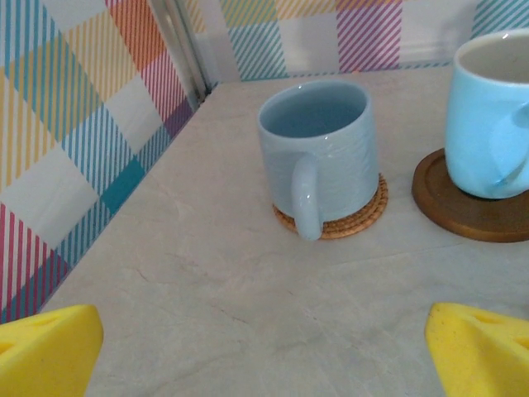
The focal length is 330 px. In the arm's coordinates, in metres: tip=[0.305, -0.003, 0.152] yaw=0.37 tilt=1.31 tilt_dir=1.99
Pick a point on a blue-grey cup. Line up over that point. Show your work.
Blue-grey cup: pixel (318, 149)
Where the gripper would land: below the image
Error right in the image ≈ 0.033 m
Error up in the image ≈ 0.147 m
Image right, in the arm's axes = (cos(yaw), sin(yaw)) = (cos(0.37), sin(0.37)) = (0.932, 0.362)
Image up, in the arm's axes = (-sin(yaw), cos(yaw)) = (-0.362, 0.932)
Move = error right × image right + error up × image up = 0.033 × (0.932, 0.362) + 0.147 × (-0.362, 0.932) = (-0.022, 0.149) m
Goal = tip + move = (0.305, -0.003) + (-0.022, 0.149) = (0.283, 0.146) m
Length of the move = √((-0.022)² + 0.149²) = 0.151 m
Lined up before the move (within 0.02 m)? 0.151 ≥ 0.02, so no
